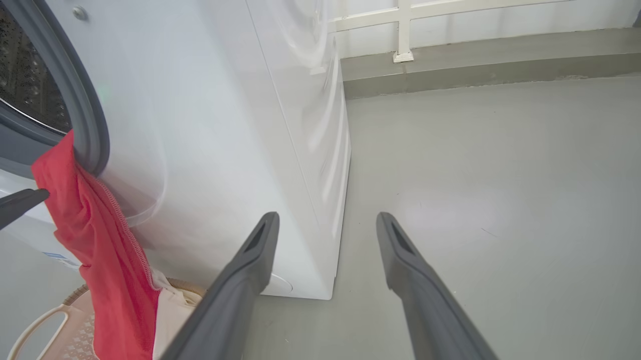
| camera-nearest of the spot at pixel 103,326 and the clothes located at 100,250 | clothes located at 100,250 |
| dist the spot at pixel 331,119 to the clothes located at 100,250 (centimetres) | 39.1 |
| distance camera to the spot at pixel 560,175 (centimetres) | 54.2 |
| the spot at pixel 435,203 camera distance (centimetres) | 55.8 |
